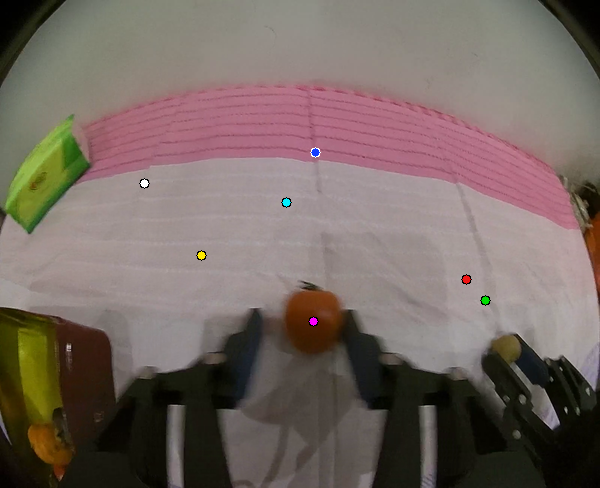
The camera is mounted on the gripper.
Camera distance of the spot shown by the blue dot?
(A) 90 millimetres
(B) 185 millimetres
(B)
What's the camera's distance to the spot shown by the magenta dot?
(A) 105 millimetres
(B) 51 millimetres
(A)
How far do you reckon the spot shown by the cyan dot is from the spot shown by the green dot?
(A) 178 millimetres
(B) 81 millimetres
(A)
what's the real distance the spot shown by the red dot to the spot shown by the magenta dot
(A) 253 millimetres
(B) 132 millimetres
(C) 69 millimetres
(B)
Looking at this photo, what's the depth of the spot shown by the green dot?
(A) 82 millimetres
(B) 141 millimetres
(B)
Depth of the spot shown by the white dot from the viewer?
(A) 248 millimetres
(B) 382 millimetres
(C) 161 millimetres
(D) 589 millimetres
(C)
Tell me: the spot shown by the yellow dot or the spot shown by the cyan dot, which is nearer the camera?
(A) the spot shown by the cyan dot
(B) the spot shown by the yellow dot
(B)
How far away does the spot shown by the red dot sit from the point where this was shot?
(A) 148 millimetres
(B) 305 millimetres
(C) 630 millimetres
(A)
